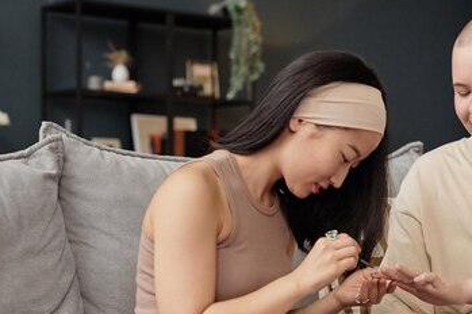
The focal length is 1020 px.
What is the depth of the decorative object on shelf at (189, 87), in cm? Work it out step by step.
Opposite edges: (172, 85), (202, 87)
Physical span ~ 16.1 cm
Apparent span = sqrt((202 - 172)**2 + (87 - 85)**2) = 30 px
Distance = focal length * physical span / apparent span = 1020 * 16.1 / 30 = 547.4 cm
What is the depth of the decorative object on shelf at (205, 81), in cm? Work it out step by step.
Opposite edges: (202, 61), (202, 96)
Physical span ~ 18.9 cm
Apparent span = 96 - 61 = 35 px
Distance = focal length * physical span / apparent span = 1020 * 18.9 / 35 = 550.8 cm
